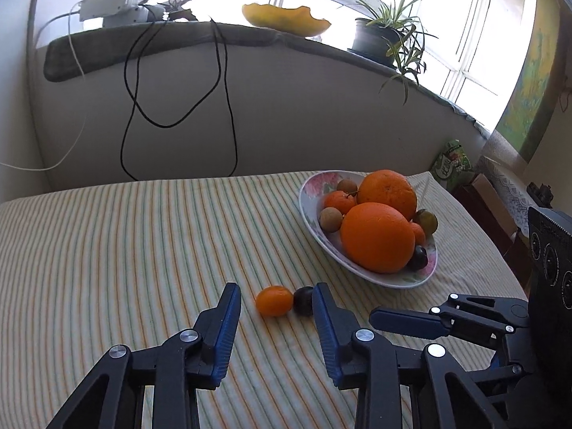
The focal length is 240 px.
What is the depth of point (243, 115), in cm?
43.3
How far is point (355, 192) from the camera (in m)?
0.279
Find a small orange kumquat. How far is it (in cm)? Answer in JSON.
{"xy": [275, 301], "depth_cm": 17.5}
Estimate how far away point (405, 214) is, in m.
0.247
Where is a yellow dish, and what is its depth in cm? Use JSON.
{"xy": [286, 23], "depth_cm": 33.0}
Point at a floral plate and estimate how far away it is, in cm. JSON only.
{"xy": [313, 197], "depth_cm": 26.7}
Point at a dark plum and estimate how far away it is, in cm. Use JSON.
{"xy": [304, 300], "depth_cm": 18.3}
